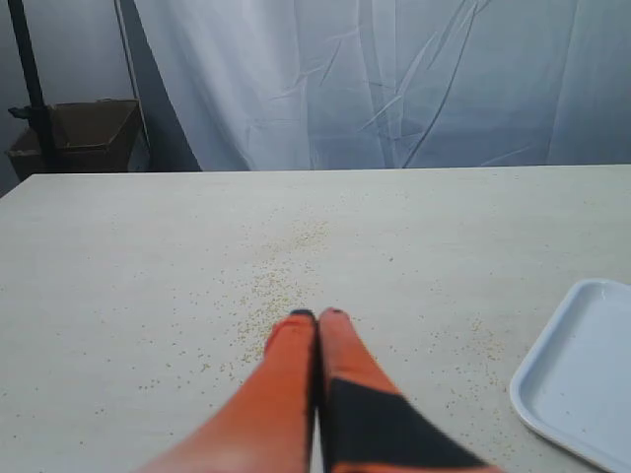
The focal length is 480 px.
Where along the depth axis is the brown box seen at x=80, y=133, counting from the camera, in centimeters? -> Depth: 98.6 cm.
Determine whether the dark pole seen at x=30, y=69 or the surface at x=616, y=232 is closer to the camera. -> The surface at x=616, y=232 is in front.
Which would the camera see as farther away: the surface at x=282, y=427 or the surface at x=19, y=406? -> The surface at x=19, y=406 lies farther out.
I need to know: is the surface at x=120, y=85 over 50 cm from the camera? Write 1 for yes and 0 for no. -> 1
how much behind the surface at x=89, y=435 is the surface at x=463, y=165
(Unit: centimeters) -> 50.5 cm farther.
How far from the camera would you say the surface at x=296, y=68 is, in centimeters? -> Close to 79.6 cm.
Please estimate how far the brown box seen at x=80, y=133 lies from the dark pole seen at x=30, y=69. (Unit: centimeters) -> About 21.7 cm apart.
